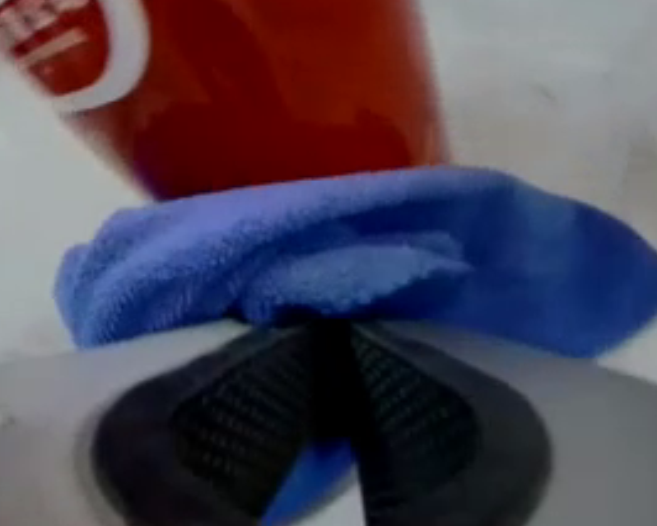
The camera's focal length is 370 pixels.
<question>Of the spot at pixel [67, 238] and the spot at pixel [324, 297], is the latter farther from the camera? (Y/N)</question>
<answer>N</answer>
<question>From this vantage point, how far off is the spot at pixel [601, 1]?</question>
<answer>I'd estimate 17.1 cm.</answer>
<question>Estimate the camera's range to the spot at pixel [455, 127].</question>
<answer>Looks like 17.0 cm.</answer>
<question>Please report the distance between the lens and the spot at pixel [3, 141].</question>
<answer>Roughly 40.8 cm.</answer>
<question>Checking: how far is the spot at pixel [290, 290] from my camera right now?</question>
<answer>Estimated at 10.7 cm.</answer>
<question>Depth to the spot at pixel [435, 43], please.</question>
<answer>I'd estimate 20.5 cm.</answer>
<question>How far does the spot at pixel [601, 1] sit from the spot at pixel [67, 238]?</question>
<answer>Just about 40.5 cm.</answer>
